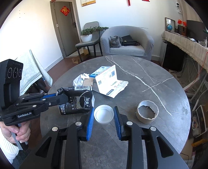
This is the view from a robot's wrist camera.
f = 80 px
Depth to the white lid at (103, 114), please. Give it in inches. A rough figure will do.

~5 in

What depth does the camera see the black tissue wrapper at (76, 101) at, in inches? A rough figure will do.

~6 in

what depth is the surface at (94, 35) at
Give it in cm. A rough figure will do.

~133 cm

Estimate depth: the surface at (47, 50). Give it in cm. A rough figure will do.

~158 cm

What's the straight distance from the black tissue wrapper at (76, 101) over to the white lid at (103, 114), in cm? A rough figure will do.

~7 cm

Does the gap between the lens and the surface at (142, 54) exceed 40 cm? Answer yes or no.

yes

